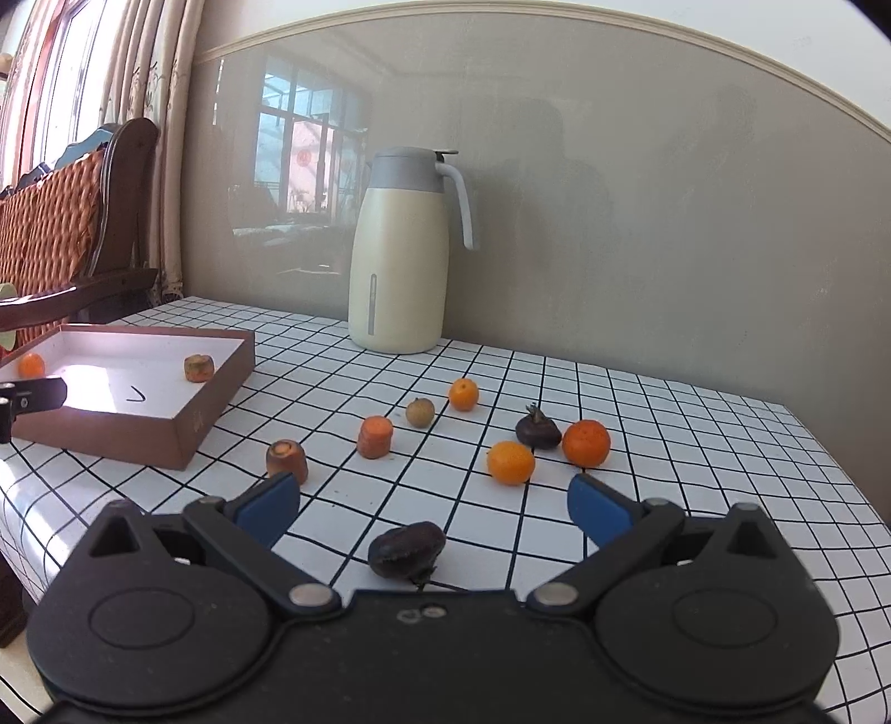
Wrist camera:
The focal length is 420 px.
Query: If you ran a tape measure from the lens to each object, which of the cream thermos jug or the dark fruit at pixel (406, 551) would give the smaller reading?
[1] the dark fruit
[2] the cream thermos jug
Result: [1] the dark fruit
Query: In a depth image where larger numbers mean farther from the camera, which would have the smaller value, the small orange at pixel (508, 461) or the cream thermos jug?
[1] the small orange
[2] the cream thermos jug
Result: [1] the small orange
